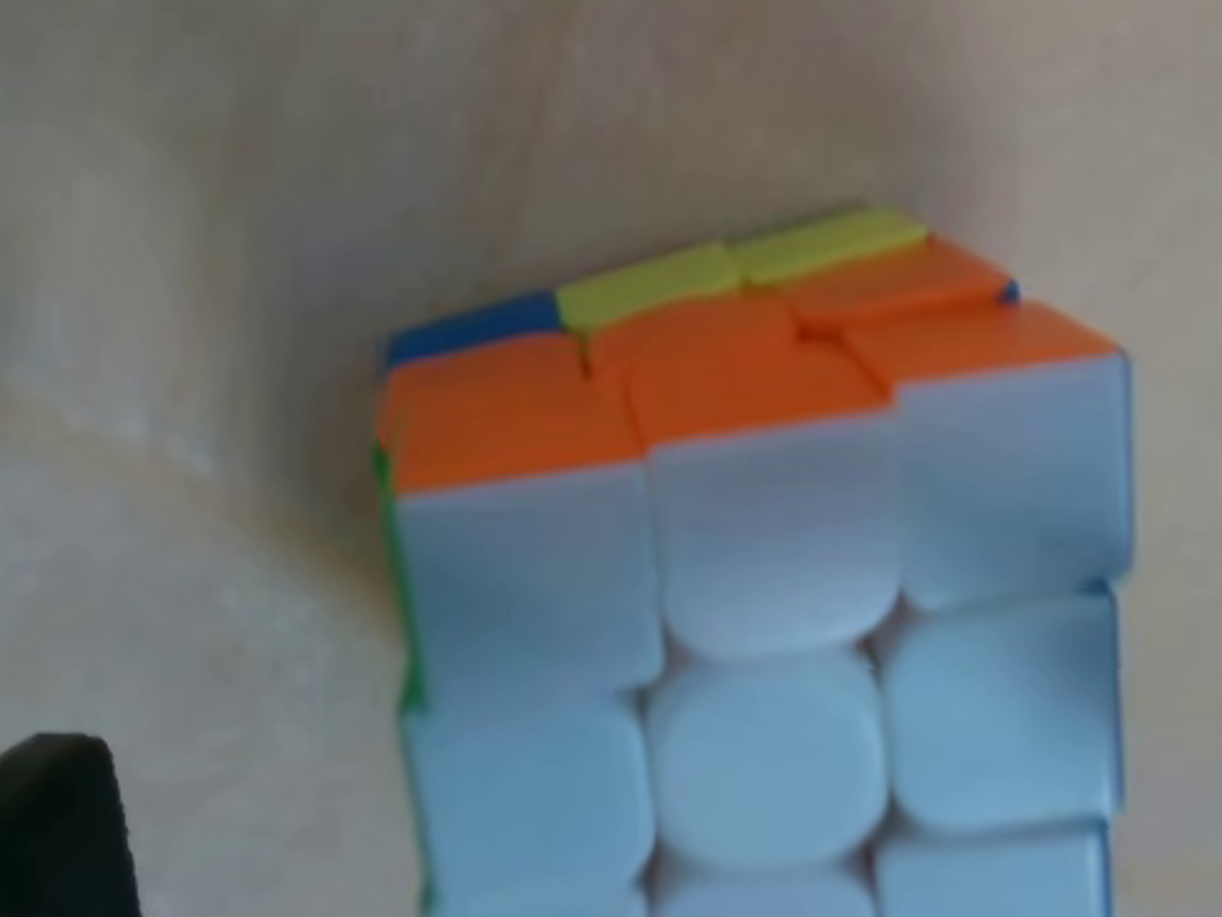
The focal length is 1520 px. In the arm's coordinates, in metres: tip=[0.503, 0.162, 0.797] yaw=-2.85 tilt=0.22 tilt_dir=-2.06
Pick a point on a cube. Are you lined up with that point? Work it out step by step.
Cube: pixel (765, 697)
Spot straight below the gripper: (755, 826)
Error right in the image: about 0.000 m
Error up in the image: about 0.014 m
Image right, in the arm's axes = (cos(yaw), sin(yaw)) = (cos(-2.85), sin(-2.85)) = (-0.958, -0.287)
Image up, in the arm's axes = (-sin(yaw), cos(yaw)) = (0.287, -0.958)
Move = error right * image right + error up * image up = 0.000 * (-0.958, -0.287) + 0.014 * (0.287, -0.958) = (0.004, -0.013) m
New position = tip + move = (0.503, 0.162) + (0.004, -0.013) = (0.507, 0.149) m
Length of the move = sqrt(0.004^2 + (-0.013)^2) = 0.014 m
Lined up (within 0.02 m)? 0.014 < 0.02, so yes
